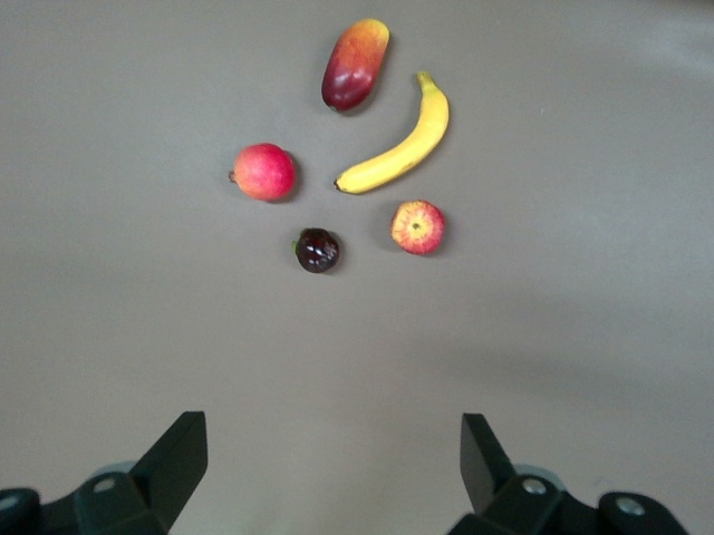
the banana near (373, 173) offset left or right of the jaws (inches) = right by 1.0
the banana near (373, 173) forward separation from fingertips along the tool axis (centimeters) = 41.7
